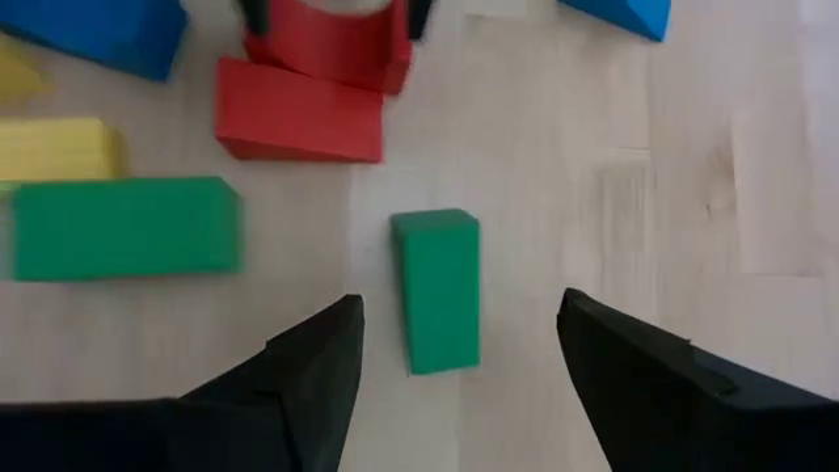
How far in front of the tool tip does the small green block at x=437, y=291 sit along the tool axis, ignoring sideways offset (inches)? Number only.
2
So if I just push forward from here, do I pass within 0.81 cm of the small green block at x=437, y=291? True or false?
false
